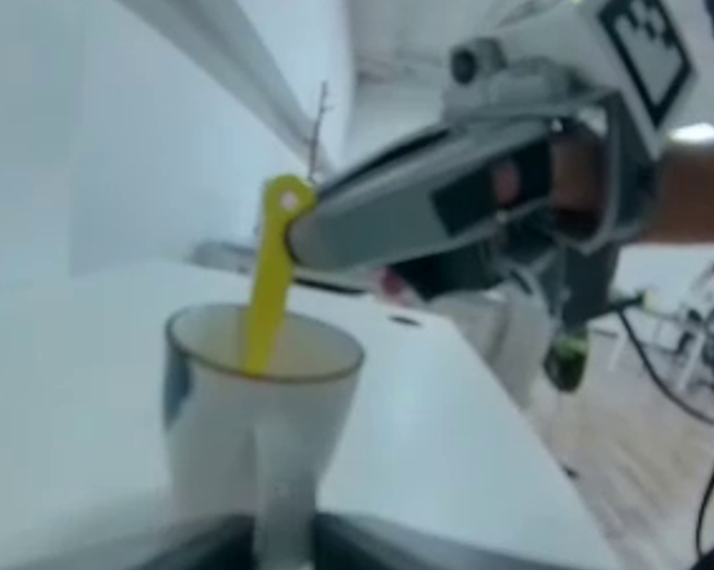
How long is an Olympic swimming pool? An Olympic swimming pool is 50 meters long.
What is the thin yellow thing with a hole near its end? It is a yellow stick-like utensil, such as a stirrer or a spoon handle.
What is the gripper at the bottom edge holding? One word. Cup
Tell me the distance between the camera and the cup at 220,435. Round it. About 11cm from the camera.
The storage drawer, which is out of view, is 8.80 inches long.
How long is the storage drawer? 8.80 inches
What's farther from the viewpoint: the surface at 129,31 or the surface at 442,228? It's the surface at 129,31.
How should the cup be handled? Grip it firmly by the handle and keep it upright.
